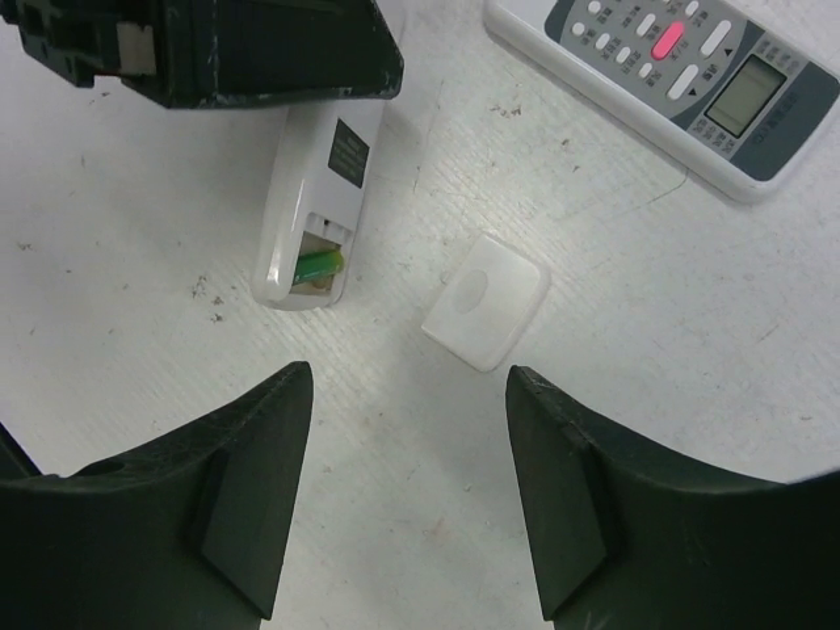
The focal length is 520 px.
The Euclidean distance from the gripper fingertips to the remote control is 15.5 centimeters.
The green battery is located 5.9 centimeters from the end effector's fingertips.
